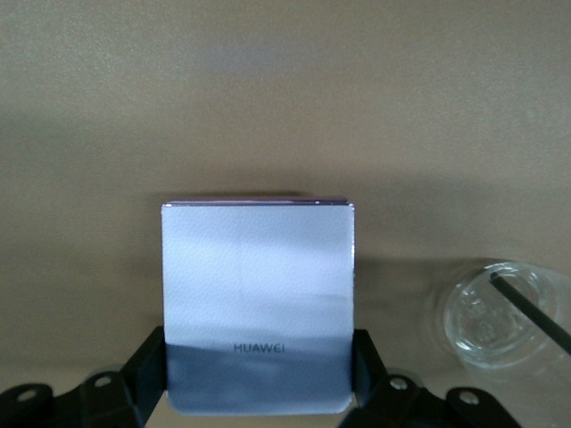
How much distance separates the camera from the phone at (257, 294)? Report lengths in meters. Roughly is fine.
Approx. 0.13 m.
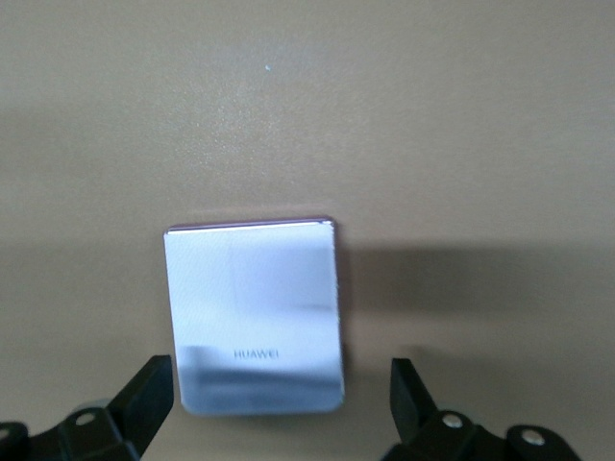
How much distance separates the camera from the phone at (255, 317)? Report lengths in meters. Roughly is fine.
Approx. 0.16 m.
